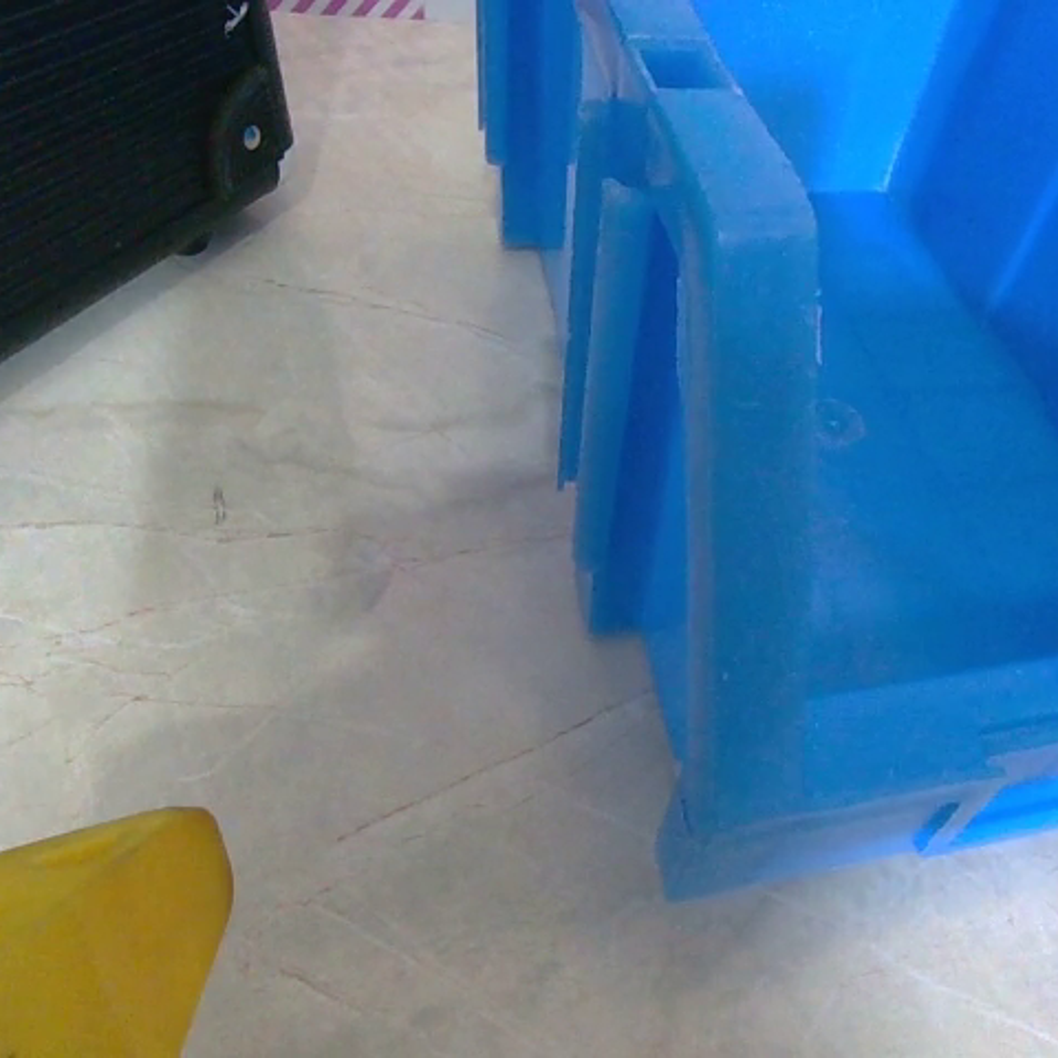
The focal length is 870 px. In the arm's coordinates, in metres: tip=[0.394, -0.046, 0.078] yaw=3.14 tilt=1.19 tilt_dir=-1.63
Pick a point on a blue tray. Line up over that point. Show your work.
Blue tray: at (730, 552)
Spot straight below the gripper: (605, 1003)
Offset right in the image ≈ 0.002 m
Offset up in the image ≈ 0.015 m
Image right, in the arm's axes = (cos(yaw), sin(yaw)) = (cos(3.14), sin(3.14)) = (-1.000, 0.002)
Image up, in the arm's axes = (-sin(yaw), cos(yaw)) = (-0.002, -1.000)
Move = offset right × image right + offset up × image up = 0.002 × (-1.000, 0.002) + 0.015 × (-0.002, -1.000) = (-0.002, -0.015) m
Goal = tip + move = (0.394, -0.046) + (-0.002, -0.015) = (0.392, -0.061) m
Length of the move = √((-0.002)² + (-0.015)²) = 0.015 m
Lined up before the move (within 0.02 m)? 0.015 < 0.02, so yes
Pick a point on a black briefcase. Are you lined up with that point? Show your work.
Black briefcase: at (91, 155)
Spot straight below the gripper: (605, 1003)
Offset right in the image ≈ -0.122 m
Offset up in the image ≈ 0.153 m
Image right, in the arm's axes = (cos(yaw), sin(yaw)) = (cos(3.14), sin(3.14)) = (-1.000, 0.002)
Image up, in the arm's axes = (-sin(yaw), cos(yaw)) = (-0.002, -1.000)
Move = offset right × image right + offset up × image up = -0.122 × (-1.000, 0.002) + 0.153 × (-0.002, -1.000) = (0.122, -0.153) m
Goal = tip + move = (0.394, -0.046) + (0.122, -0.153) = (0.516, -0.199) m
Length of the move = √(0.122² + (-0.153)²) = 0.196 m
Lined up (within 0.02 m)? 0.196 ≥ 0.02, so no
